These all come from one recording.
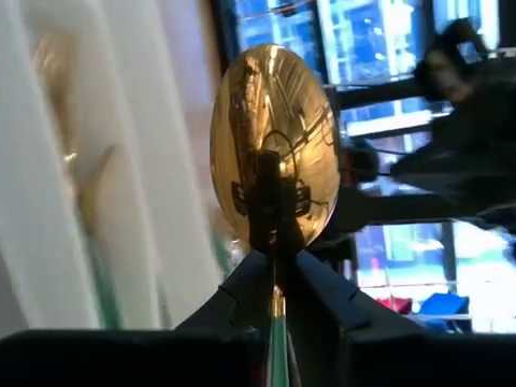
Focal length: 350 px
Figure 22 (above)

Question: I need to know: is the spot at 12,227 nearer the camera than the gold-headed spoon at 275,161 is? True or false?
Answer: false

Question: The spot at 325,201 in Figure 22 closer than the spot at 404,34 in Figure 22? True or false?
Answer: true

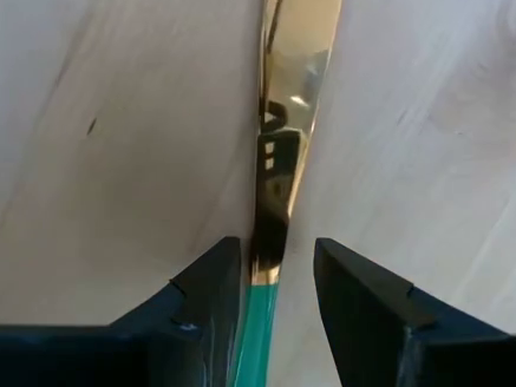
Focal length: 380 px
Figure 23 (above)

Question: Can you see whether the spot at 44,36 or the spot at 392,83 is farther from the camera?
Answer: The spot at 392,83 lies farther out.

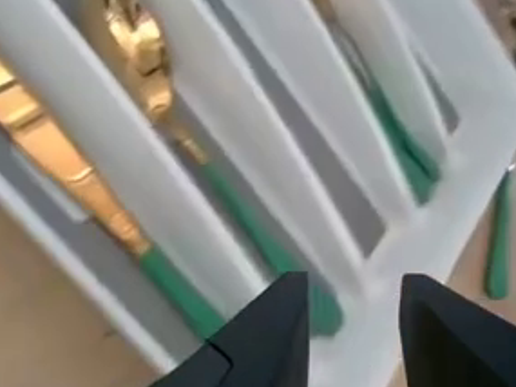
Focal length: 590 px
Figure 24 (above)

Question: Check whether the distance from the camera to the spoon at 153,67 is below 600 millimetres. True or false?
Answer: true

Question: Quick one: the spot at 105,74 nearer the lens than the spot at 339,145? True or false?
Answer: true

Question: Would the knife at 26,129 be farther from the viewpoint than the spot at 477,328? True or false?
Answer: true

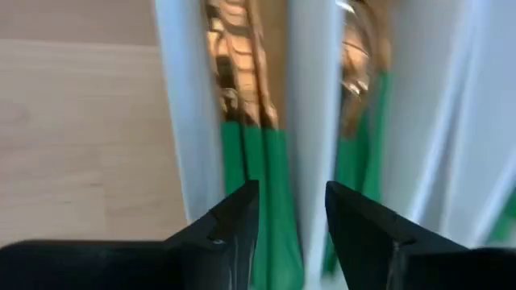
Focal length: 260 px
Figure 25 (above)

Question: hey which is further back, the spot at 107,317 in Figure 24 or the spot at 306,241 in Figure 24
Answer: The spot at 306,241 in Figure 24 is further.

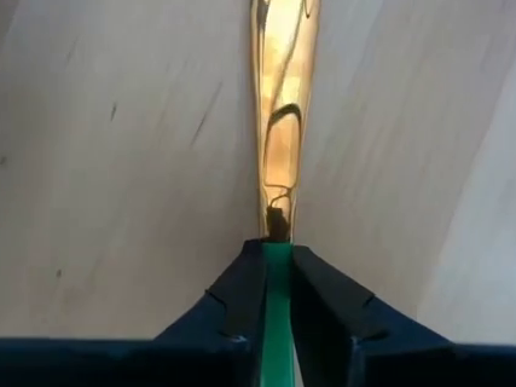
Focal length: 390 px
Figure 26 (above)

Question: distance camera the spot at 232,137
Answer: 115 millimetres from the camera.

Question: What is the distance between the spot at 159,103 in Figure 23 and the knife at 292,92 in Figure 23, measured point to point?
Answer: approx 32 millimetres

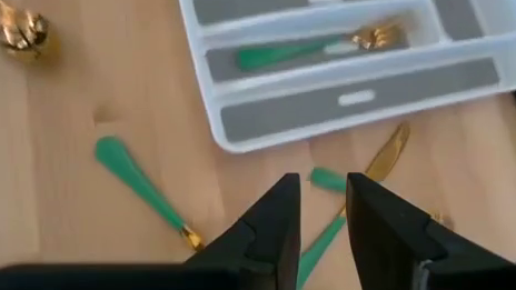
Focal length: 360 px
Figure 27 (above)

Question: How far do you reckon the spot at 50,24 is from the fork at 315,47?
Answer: 245 millimetres or so.

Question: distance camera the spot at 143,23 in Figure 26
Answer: Close to 108 millimetres.

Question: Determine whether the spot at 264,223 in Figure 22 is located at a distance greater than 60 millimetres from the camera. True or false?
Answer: true

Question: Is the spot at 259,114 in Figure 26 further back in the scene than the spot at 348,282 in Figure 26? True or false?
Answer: true

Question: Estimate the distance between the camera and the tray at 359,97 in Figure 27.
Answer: Close to 372 millimetres.

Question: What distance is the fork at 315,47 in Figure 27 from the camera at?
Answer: Looks like 372 millimetres.

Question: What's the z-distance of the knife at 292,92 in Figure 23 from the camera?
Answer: About 95 millimetres.

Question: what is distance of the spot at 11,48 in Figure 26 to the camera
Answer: Somewhere near 98 millimetres.

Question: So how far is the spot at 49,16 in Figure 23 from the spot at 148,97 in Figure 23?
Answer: Close to 26 millimetres.

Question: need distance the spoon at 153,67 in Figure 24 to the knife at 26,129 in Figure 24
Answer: It comes to 60 millimetres.

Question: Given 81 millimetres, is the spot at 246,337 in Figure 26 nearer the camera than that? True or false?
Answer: true

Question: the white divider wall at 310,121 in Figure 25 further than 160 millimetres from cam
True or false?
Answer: false

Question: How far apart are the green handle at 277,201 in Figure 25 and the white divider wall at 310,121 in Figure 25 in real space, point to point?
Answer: The distance is about 43 millimetres.

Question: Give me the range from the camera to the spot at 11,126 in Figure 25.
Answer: Somewhere near 116 millimetres.

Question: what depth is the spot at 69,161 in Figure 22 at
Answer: The spot at 69,161 in Figure 22 sits about 190 millimetres away.

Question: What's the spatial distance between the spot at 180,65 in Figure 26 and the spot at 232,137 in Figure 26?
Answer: 25 millimetres

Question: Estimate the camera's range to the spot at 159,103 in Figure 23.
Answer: 89 millimetres, roughly.

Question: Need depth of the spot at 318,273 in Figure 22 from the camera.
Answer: Somewhere near 80 millimetres.

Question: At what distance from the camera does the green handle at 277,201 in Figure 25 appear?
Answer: 132 millimetres or so.

